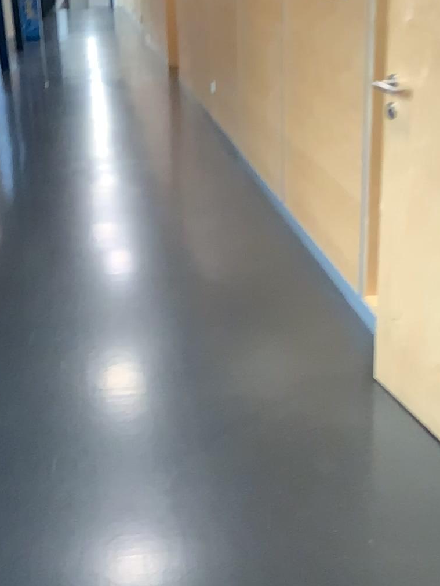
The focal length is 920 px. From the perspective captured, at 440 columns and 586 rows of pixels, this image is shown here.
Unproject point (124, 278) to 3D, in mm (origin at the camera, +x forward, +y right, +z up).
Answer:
(4372, -454, 69)

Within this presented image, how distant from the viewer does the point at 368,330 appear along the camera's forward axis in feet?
11.5

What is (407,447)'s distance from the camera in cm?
287

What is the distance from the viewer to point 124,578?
2280 millimetres

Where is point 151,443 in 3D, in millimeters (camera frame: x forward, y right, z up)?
(2902, -218, -476)

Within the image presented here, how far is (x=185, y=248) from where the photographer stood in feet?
15.8

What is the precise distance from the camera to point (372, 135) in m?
3.03

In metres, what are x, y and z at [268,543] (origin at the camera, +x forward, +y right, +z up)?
(2.40, 0.12, -0.65)

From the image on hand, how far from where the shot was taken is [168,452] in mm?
2852

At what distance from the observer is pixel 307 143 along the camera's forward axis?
4.52 metres

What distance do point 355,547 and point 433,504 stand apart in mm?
313

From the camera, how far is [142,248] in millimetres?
4833

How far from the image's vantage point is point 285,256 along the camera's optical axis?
476 cm
